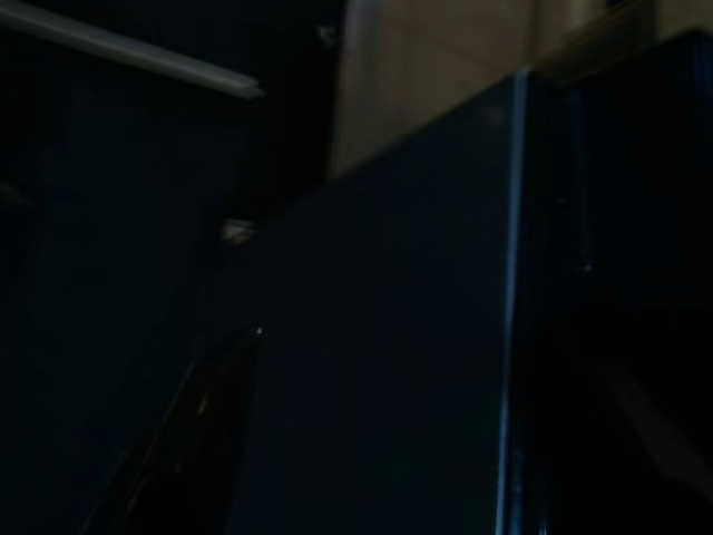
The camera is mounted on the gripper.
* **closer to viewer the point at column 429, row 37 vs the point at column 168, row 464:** The point at column 168, row 464.
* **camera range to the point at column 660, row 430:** 6.7 cm.
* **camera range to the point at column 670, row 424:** 6.8 cm.
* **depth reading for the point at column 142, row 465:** 6.6 cm.
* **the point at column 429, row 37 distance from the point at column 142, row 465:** 142.7 cm.
